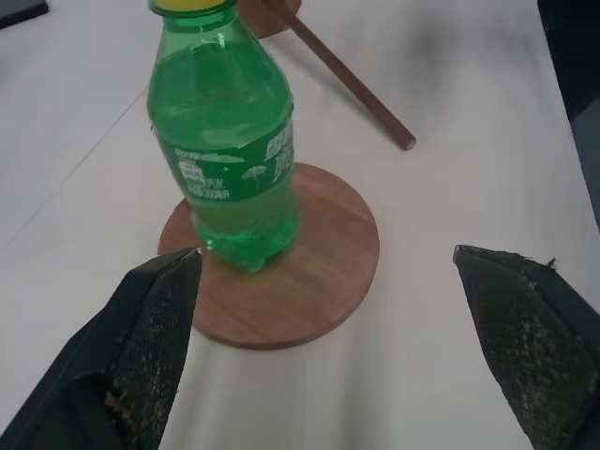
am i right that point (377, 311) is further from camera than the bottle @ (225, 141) yes
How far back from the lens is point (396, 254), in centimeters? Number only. 23.8
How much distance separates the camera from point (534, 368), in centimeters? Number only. 7.0
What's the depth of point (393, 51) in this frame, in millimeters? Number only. 376
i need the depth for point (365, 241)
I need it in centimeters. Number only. 23.3
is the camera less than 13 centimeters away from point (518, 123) no
